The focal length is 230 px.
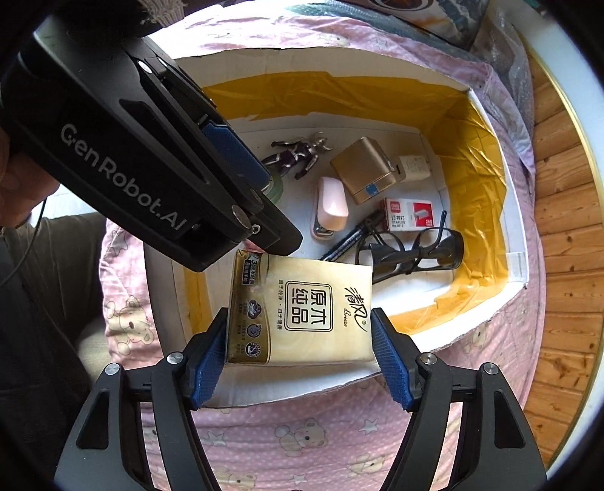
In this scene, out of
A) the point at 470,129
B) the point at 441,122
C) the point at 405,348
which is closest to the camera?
the point at 405,348

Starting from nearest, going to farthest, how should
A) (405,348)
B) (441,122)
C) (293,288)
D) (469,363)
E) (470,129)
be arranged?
(405,348)
(293,288)
(470,129)
(441,122)
(469,363)

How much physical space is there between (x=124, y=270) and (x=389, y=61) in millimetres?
329

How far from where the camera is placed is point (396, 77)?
0.548 feet

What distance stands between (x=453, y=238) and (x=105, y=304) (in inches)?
15.82

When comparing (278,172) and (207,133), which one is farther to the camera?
(278,172)

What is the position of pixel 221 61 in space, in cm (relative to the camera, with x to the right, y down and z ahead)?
(-5.8, -14.3, 12.6)

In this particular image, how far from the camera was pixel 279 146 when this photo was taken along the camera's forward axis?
9.31 inches

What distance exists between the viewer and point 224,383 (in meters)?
0.110

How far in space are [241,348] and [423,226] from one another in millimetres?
239

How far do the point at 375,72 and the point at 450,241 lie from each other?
0.651 feet

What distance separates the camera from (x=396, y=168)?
0.255 metres

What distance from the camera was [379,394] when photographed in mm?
230

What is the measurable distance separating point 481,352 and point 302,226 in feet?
1.153

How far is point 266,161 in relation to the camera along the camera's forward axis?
0.220m

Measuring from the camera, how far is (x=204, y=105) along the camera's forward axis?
10.2cm

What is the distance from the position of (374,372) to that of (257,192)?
0.103 m

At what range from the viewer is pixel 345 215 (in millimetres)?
194

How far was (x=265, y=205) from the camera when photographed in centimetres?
9.2

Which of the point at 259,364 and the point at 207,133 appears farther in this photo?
the point at 207,133

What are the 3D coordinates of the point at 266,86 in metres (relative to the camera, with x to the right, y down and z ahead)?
(-0.029, -0.147, 0.170)

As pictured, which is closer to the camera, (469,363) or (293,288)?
(293,288)

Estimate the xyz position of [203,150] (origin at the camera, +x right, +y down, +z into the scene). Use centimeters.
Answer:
(-2.8, -2.9, 5.9)
